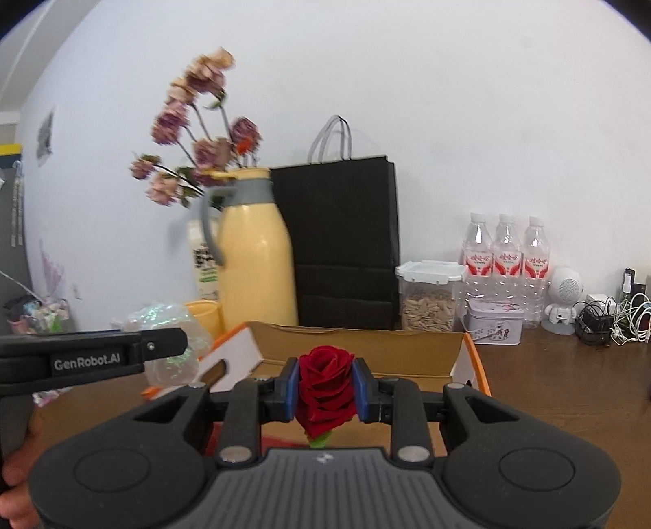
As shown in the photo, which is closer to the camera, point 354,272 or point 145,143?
point 354,272

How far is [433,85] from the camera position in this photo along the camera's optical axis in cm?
49.9

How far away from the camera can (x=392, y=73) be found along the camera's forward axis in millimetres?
518

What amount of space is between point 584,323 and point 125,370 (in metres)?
0.73

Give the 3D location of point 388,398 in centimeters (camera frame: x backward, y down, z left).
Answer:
(-9.5, 3.5, -2.1)

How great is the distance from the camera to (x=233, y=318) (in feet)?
1.67

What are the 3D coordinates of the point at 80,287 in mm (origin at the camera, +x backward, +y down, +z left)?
(-1202, -32, 1293)

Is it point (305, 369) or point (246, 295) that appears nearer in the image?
point (305, 369)

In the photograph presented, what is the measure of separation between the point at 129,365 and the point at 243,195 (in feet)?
1.35

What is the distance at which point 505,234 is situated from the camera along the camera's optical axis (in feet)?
1.71

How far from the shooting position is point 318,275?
23.51 inches

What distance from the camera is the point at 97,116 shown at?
871 millimetres

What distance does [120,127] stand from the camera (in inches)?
32.81

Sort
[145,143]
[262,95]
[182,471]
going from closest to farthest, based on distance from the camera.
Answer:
[182,471], [262,95], [145,143]

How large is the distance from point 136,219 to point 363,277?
85.6 cm

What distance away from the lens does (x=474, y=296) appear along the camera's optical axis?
0.54 meters

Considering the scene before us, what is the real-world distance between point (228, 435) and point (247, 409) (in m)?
0.01

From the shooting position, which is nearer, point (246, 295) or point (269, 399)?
point (269, 399)

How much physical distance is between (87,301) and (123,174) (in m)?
0.75

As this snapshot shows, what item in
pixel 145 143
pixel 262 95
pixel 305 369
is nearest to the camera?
pixel 305 369

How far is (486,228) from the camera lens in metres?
0.54

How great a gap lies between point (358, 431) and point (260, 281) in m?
0.29

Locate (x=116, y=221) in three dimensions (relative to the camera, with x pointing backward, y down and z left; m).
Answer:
(-0.952, -0.280, 0.817)
